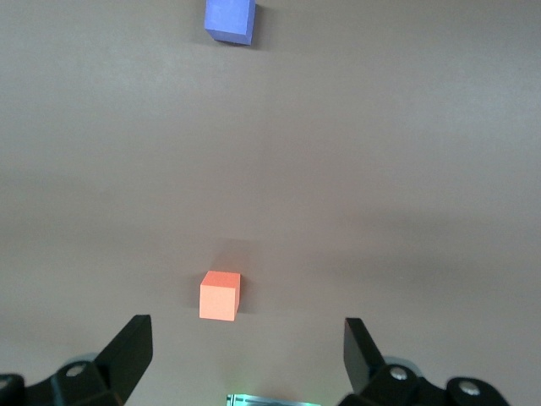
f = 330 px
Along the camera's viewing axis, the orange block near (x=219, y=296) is 55.3 centimeters out.
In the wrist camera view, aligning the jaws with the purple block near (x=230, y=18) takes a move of 4.5 centimeters left and 28.2 centimeters up.
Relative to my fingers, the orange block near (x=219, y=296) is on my left.
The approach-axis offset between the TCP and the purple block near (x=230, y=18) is 32.0 centimeters.
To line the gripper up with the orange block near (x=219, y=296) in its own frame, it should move 7.6 centimeters left and 14.1 centimeters down.
